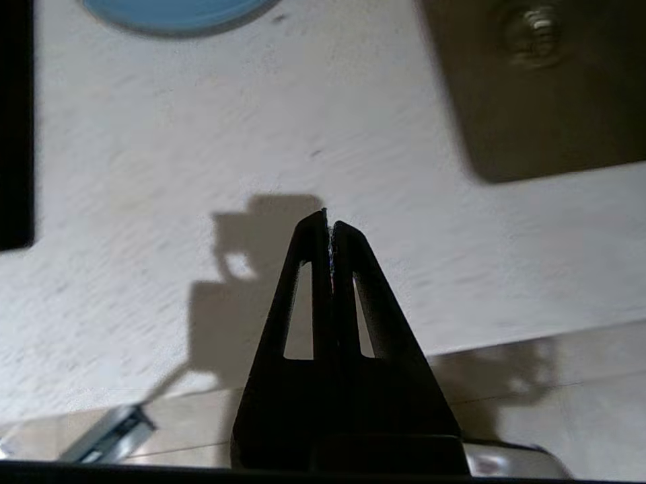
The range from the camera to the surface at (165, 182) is 28 centimeters.
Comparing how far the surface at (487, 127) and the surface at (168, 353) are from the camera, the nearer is the surface at (168, 353).
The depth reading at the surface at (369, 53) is 33 centimeters.
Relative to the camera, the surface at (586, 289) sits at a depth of 29 centimeters.
